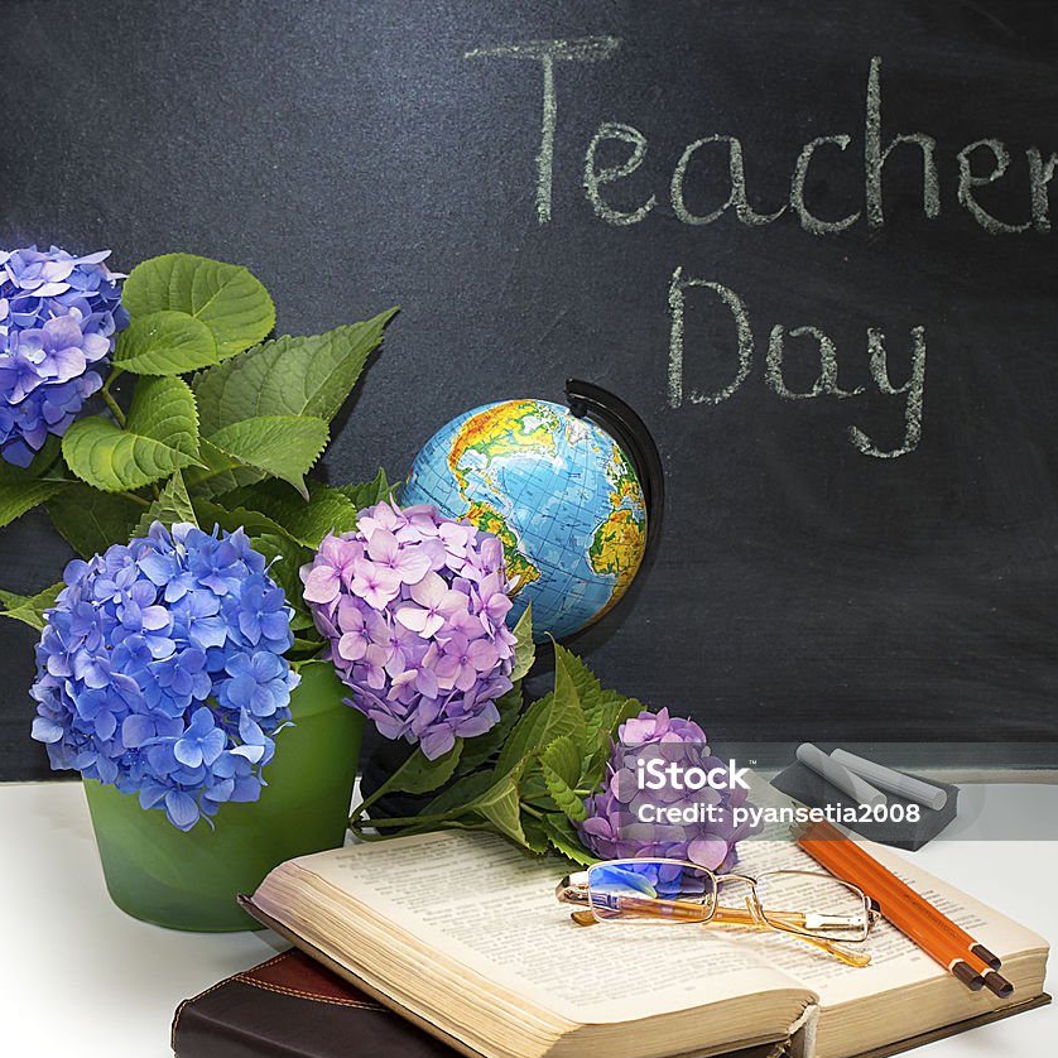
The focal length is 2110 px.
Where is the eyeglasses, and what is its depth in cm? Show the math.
Pixel: (701, 900)
Opposite edges: (561, 883), (876, 915)
Size in pixels = sqrt((876 - 561)**2 + (915 - 883)**2) = 317 px
Physical size ~ 12.7 cm
Distance from the camera = focal length * physical size / size in pixels = 2110 * 12.7 / 317 = 84.5 cm
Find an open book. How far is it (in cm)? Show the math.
Pixel: (615, 974)
Opposite edges: (246, 903), (1042, 1000)
Size in pixels = sqrt((1042 - 246)**2 + (1000 - 903)**2) = 802 px
Physical size ~ 30.0 cm
Distance from the camera = focal length * physical size / size in pixels = 2110 * 30.0 / 802 = 78.9 cm
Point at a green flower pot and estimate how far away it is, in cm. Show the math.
Pixel: (236, 831)
Opposite edges: (118, 905), (362, 725)
Size in pixels = sqrt((362 - 118)**2 + (905 - 725)**2) = 303 px
Physical size ~ 12.8 cm
Distance from the camera = focal length * physical size / size in pixels = 2110 * 12.8 / 303 = 89.1 cm
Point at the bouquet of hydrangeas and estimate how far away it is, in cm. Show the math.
Pixel: (142, 501)
Opposite edges: (65, 253), (225, 801)
Size in pixels = sqrt((225 - 65)**2 + (801 - 253)**2) = 571 px
Physical size ~ 24.4 cm
Distance from the camera = focal length * physical size / size in pixels = 2110 * 24.4 / 571 = 90.2 cm
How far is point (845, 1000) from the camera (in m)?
0.781
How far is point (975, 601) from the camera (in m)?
1.119
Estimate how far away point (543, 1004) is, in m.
0.732
